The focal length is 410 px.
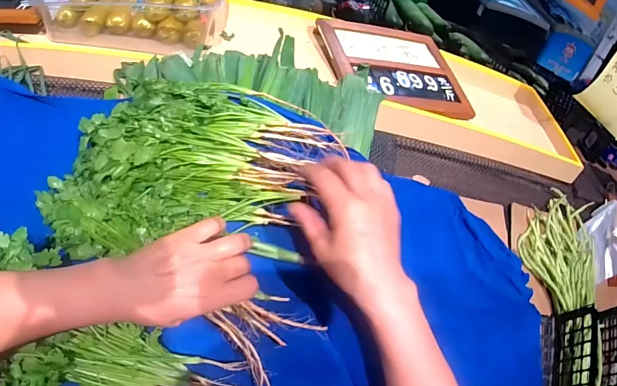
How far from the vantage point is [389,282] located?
0.317m

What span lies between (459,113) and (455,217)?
0.647 feet

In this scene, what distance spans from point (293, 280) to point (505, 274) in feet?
1.402

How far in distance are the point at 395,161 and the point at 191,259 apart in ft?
1.384

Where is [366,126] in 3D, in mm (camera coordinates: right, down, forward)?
(86, -94, 592)

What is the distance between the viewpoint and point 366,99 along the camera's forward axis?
1.930 feet

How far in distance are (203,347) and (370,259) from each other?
0.606 feet

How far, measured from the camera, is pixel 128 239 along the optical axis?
0.383m

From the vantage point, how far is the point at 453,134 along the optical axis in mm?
690

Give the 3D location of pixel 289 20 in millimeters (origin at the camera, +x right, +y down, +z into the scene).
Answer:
(-25, -345, 779)

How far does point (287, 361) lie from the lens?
37.6cm

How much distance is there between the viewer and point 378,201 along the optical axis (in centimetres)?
33.5

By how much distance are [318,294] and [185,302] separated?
6.14 inches

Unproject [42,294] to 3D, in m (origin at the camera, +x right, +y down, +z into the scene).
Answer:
(-0.183, 0.075, 0.238)

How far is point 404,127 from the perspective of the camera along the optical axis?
0.649 m

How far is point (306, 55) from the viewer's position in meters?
0.727

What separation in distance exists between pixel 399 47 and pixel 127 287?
69.9 centimetres

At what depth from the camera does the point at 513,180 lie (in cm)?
75.4
